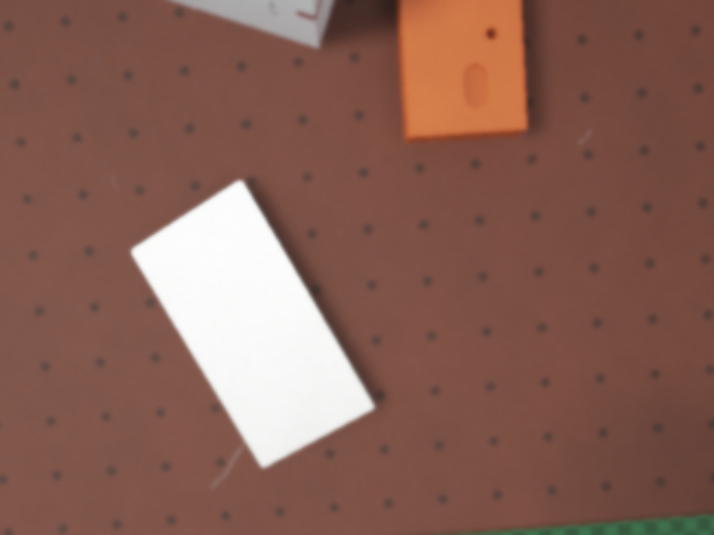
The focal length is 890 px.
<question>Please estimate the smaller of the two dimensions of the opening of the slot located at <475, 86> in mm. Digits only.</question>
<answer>9</answer>
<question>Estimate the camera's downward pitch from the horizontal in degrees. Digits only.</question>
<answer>89</answer>
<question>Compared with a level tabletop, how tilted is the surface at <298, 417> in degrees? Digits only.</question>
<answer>12</answer>
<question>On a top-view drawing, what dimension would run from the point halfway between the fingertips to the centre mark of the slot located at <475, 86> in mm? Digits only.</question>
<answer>143</answer>
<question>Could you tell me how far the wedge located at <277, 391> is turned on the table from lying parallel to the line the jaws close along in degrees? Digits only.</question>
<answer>59</answer>
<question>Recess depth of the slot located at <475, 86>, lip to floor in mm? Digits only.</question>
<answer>3</answer>
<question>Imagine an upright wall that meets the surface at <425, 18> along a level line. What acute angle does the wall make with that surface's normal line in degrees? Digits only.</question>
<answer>0</answer>
